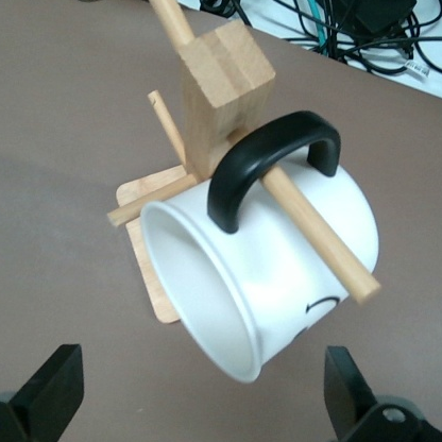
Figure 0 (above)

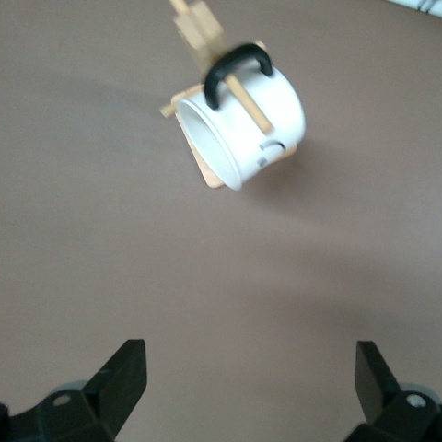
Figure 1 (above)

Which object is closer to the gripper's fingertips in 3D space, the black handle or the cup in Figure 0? cup
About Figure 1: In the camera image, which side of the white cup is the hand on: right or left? right
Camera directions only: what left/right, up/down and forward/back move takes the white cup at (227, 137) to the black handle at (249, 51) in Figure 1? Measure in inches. 0.8 right, then 2.5 up, then 0.8 back
